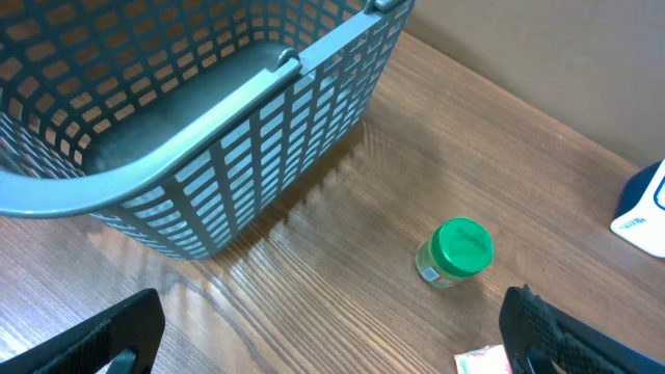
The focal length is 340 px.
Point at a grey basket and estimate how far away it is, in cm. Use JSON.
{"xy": [179, 100], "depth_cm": 50.6}
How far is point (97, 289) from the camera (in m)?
0.388
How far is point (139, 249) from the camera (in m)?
0.415
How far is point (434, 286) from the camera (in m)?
0.438
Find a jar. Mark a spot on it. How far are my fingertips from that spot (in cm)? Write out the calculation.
Where the fingertips would meet: at (330, 306), depth ≈ 9.5 cm
Jar: at (455, 254), depth ≈ 37.4 cm
Forward = object depth - fingertip depth = 37.4 - 9.5 = 27.9 cm
Right of the fingertips ≈ 13.7 cm
Down from the fingertips ≈ 4.0 cm
Distance = sqrt(forward^2 + right^2 + down^2) = sqrt(27.9^2 + 13.7^2 + 4.0^2) = 31.3 cm
